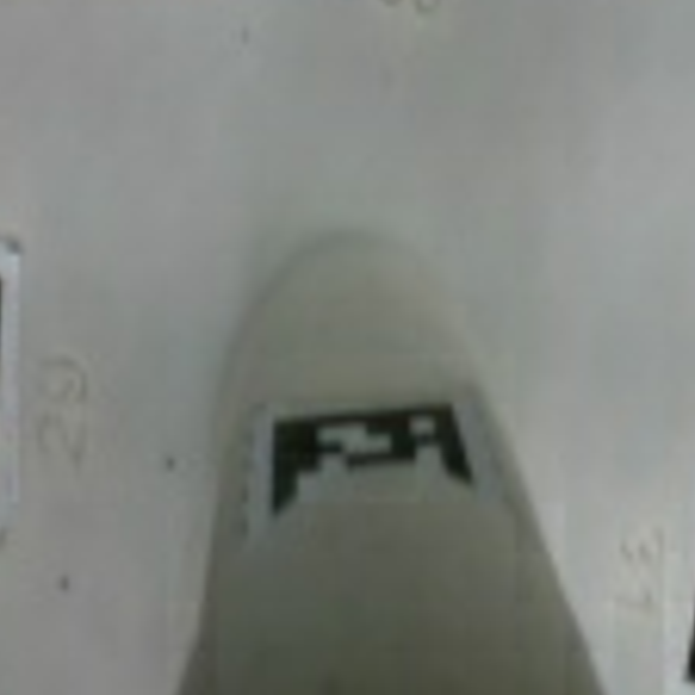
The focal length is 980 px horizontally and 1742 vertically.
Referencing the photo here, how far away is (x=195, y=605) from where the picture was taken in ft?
0.468

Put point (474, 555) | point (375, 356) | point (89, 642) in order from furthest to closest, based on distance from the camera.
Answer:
point (89, 642) > point (375, 356) > point (474, 555)

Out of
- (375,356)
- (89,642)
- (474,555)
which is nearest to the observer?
(474,555)

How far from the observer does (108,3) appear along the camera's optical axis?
130 mm

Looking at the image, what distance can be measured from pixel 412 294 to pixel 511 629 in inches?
2.55

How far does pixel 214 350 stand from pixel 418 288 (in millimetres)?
29

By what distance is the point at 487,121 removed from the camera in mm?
135

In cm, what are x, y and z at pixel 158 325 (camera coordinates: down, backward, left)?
(-0.2, -13.7, 2.7)

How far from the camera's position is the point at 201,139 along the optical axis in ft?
0.437

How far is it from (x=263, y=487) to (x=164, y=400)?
0.156ft

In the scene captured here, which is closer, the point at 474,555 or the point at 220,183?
the point at 474,555

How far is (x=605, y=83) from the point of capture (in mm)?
135

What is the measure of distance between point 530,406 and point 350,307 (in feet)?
0.099

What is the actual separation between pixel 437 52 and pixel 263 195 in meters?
0.026

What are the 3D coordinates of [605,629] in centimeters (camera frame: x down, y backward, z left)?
(2.4, -14.8, -3.8)

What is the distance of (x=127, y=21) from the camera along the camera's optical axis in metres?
0.130

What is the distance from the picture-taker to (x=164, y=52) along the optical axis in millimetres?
131

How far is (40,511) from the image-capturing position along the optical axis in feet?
0.459

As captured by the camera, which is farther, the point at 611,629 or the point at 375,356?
the point at 611,629

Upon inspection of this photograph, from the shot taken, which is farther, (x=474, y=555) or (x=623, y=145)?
(x=623, y=145)

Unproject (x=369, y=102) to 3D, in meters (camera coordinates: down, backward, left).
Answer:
(-0.019, -0.134, -0.003)

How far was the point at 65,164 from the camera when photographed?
133 mm

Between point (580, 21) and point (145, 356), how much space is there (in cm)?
6.5
